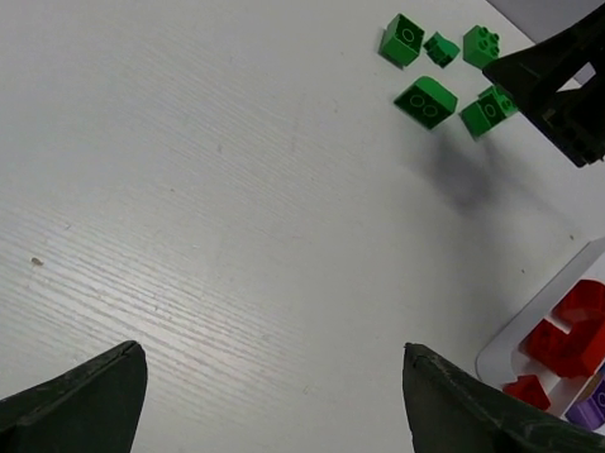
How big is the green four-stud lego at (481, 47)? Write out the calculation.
Real size: about 4.0 cm
Opposite edges: (481, 27), (481, 68)
Apparent size = 68 - 27 = 41 px
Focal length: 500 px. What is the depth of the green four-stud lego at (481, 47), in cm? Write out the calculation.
Distance from the camera = focal length * real size / apparent size = 500 * 4.0 / 41 = 48.8 cm
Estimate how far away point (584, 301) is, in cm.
47.6
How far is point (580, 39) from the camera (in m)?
0.345
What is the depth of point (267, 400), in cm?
35.1
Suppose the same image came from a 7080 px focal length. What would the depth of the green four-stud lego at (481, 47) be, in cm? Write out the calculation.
Distance from the camera = focal length * real size / apparent size = 7080 * 4.0 / 41 = 690.7 cm
